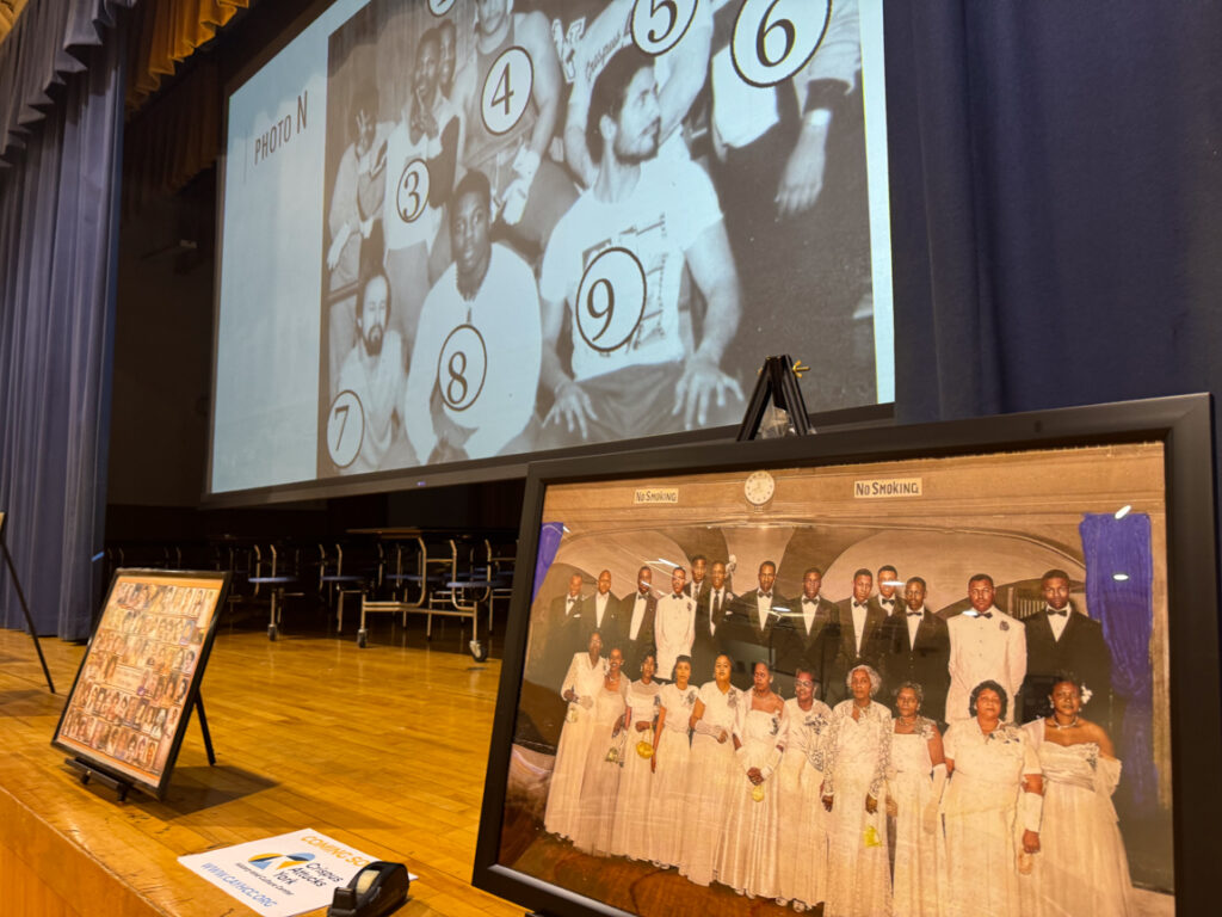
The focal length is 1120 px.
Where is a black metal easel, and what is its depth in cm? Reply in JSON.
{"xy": [123, 780], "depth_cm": 222.3}
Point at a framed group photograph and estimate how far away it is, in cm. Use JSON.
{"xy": [142, 674], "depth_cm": 229.4}
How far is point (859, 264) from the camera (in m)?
3.068
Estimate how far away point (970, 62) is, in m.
2.429
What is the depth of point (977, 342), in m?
2.316
